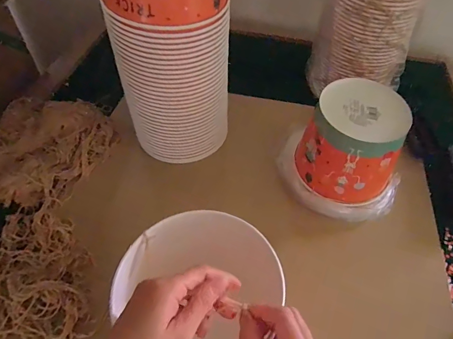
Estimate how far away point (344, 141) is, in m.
0.457
